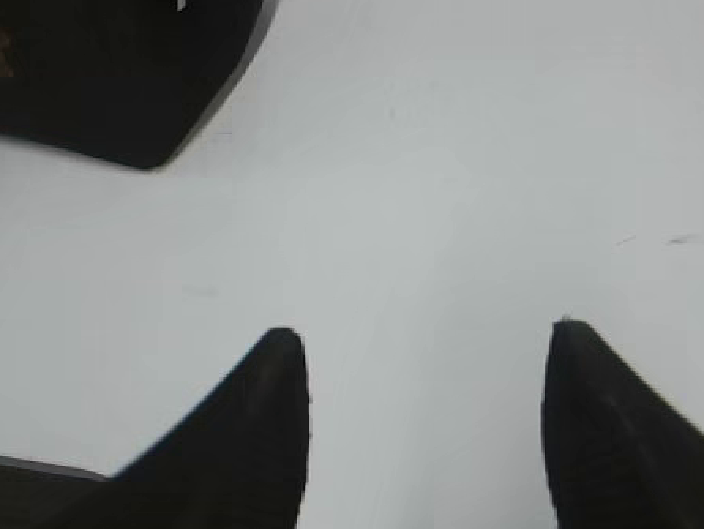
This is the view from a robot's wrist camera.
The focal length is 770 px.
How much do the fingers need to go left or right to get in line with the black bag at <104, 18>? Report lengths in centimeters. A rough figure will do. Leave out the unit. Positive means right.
-16
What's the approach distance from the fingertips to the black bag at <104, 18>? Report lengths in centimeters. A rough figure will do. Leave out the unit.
30
